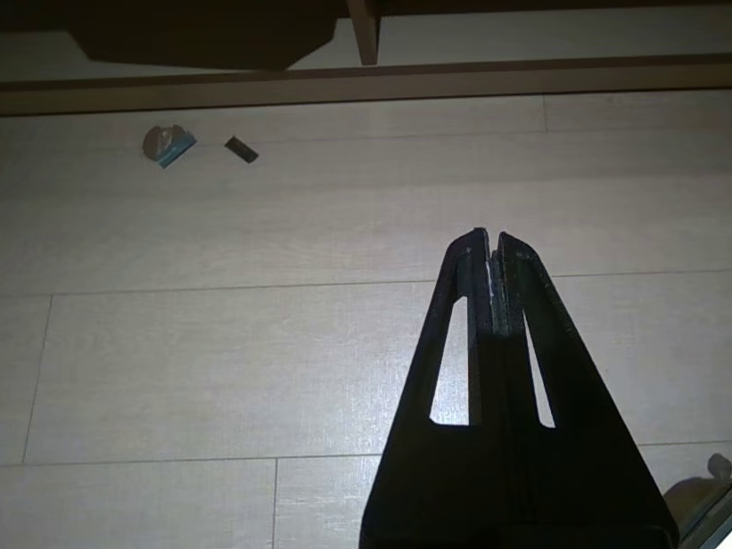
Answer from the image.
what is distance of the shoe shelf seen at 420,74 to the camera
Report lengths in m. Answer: Estimated at 0.720 m.
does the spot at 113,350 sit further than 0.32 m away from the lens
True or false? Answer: true
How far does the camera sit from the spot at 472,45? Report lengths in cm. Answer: That's 70.1 cm.
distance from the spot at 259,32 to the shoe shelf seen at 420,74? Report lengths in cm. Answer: Close to 20.8 cm.
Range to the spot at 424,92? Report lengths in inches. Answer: Its depth is about 29.7 in.
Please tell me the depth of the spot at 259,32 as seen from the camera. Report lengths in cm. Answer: 74.4 cm, roughly.
